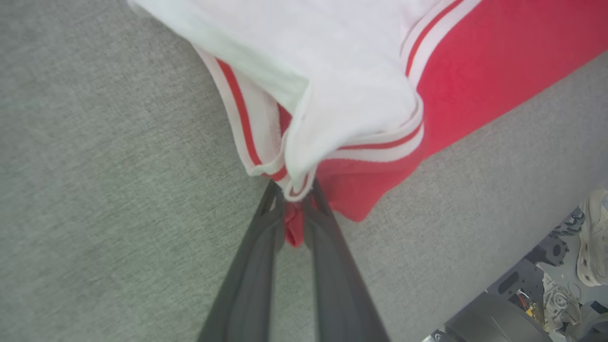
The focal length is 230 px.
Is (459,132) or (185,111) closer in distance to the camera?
(185,111)

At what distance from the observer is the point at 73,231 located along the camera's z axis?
10.0cm

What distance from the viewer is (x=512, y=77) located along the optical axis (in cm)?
14.3

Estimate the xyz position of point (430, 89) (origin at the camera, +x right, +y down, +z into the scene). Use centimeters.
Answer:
(7.0, -4.1, 12.7)

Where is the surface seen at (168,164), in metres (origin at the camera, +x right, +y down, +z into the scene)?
(-0.063, 0.001, 0.107)

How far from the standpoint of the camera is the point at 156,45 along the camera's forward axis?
104 millimetres

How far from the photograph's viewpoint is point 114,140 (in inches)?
4.00

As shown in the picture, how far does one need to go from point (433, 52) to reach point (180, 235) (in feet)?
0.528

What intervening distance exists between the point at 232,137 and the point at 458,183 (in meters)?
0.141

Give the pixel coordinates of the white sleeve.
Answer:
[342, 71]

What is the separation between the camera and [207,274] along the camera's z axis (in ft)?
0.372

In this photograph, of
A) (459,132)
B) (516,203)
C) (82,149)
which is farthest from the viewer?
(516,203)

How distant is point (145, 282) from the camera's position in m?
0.107

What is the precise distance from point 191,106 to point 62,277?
99 mm

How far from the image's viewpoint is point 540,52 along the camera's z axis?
146mm

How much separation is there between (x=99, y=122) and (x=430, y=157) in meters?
0.173

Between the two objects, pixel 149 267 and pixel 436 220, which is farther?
pixel 436 220

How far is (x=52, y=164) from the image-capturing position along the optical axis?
9.7 cm
